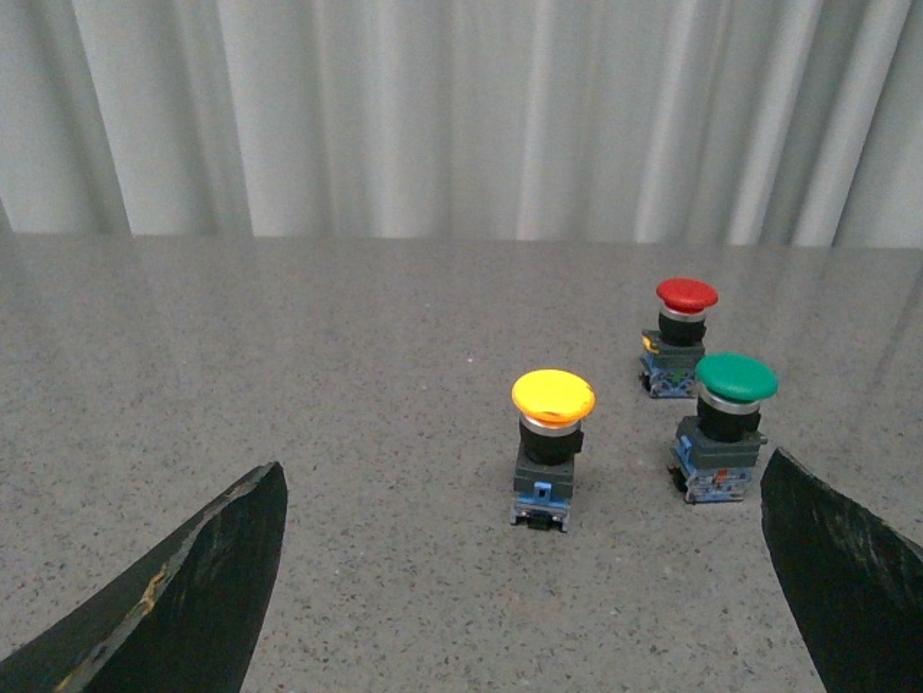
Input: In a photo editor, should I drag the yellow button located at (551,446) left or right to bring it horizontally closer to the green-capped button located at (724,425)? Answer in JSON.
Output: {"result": "right"}
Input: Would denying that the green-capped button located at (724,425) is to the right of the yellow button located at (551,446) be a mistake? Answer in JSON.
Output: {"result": "yes"}
